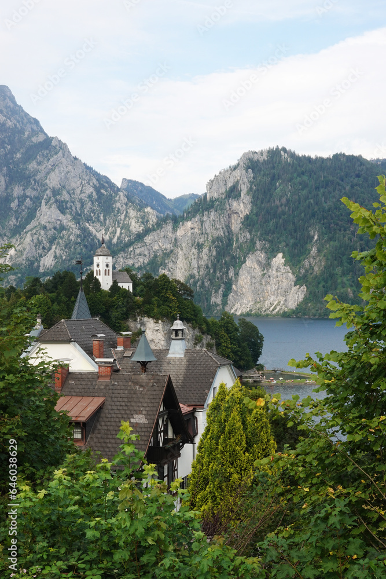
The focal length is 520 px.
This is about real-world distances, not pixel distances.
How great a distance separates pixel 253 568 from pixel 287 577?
37 cm

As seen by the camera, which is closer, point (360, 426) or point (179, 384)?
point (360, 426)

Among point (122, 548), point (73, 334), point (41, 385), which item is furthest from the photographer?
point (73, 334)

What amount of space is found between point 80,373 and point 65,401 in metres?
1.53

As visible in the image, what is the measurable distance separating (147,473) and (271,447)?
1350cm

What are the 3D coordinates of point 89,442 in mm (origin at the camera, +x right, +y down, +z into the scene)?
(-3700, 5467, 18562)

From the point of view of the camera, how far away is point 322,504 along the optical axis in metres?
5.66

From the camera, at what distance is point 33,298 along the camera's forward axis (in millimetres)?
10594

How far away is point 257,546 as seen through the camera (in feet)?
19.7

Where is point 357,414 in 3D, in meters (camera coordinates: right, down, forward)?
(1.83, 1.40, 5.80)

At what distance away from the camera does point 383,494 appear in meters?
5.05

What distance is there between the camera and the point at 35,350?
29.7 m

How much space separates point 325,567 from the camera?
5.00m

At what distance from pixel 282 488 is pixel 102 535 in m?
2.38

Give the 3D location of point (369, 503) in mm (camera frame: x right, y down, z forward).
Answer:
(1825, 2211, 5375)

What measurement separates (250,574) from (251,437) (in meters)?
13.0

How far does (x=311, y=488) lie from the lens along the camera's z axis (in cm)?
596

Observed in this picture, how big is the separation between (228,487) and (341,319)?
489 inches

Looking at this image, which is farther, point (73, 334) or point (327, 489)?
point (73, 334)

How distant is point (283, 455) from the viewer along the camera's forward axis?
643cm

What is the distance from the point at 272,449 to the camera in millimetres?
17969

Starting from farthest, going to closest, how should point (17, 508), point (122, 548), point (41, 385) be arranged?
point (41, 385), point (17, 508), point (122, 548)

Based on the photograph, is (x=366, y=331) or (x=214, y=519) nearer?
(x=366, y=331)
